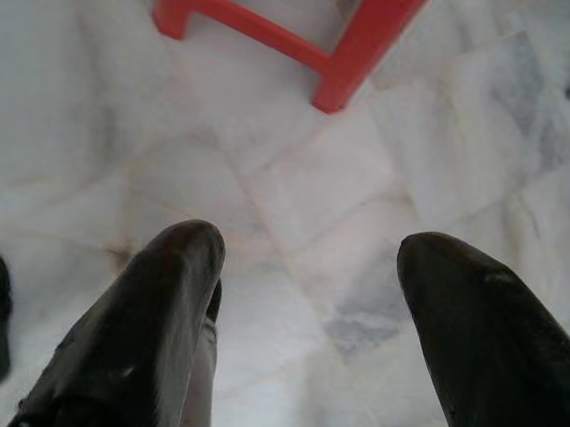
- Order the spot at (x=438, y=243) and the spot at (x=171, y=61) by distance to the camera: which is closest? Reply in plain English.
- The spot at (x=438, y=243) is closest.
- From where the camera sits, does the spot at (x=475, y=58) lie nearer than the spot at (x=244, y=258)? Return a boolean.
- false
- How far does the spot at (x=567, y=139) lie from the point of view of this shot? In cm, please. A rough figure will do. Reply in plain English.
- Somewhere near 85 centimeters.
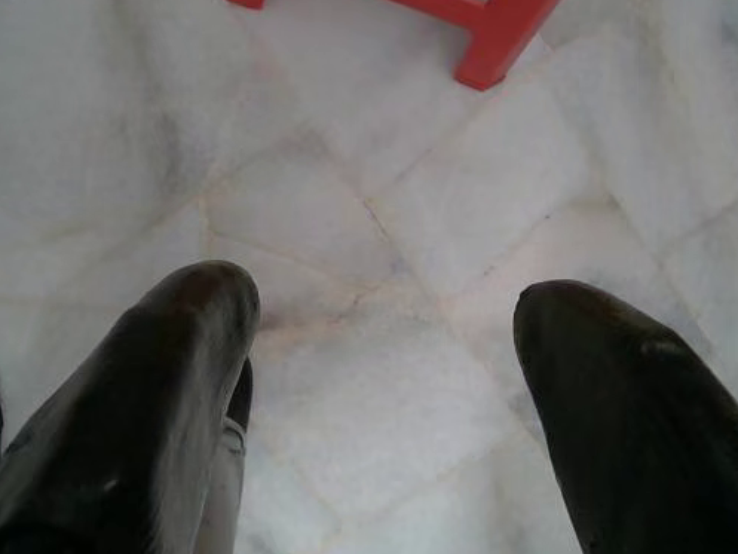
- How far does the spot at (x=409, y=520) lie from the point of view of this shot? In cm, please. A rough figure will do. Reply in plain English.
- Somewhere near 67 centimeters.
